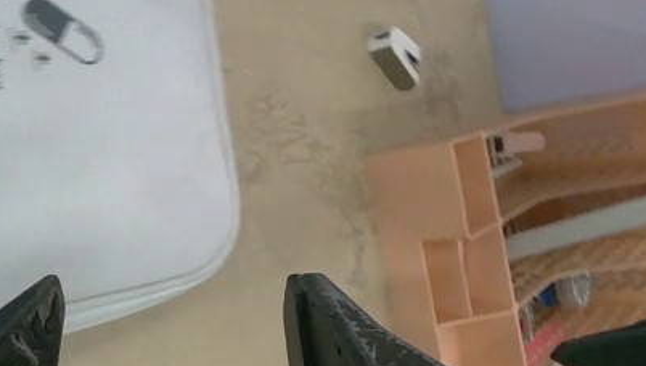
In this picture, how far from the camera is the spot at 84,140 in inches? A rough figure will do. Spell it out.
=> Twelve inches.
In this picture, how far from the camera is the spot at 31,337 in inches? A rough figure will do. Spell it out.
=> Four inches.
Tell me how far it is between the spot at 155,231 and the spot at 31,337. Measure in inches. A rough figure will do. Spell it out.
=> Eight inches.
please estimate depth for the spot at 270,262
Measure in inches. A rough figure will do. Spell it out.
=> Twenty-one inches.
Which lies at the greater depth: the spot at 155,231 or the spot at 240,326?
=> The spot at 240,326.
How much distance separates the camera from the spot at 24,280 in inches? A rough figure will do. Spell it out.
=> Eleven inches.
Distance of the spot at 392,212 from the lens in inches? A rough figure will do. Spell it out.
=> Twenty-five inches.
Estimate the true distance between the spot at 24,280 and the spot at 270,262. Measure in inches. A rough figure will do. Spell it out.
=> Eleven inches.
